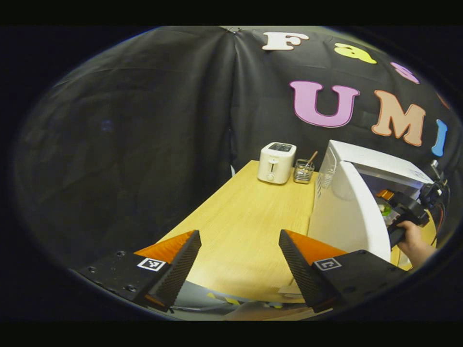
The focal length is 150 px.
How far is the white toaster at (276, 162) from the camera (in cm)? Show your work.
Actual span ≈ 12.7 cm
Edges: (260, 159), (292, 165)
Span in the image = √((292 − 260)² + (165 − 159)²) = 33 px
Depth = focal length × actual span / span in the image = 150 × 12.7 / 33 = 57.7 cm
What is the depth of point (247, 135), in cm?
76.2
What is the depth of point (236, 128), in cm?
75.2
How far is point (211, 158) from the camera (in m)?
0.733
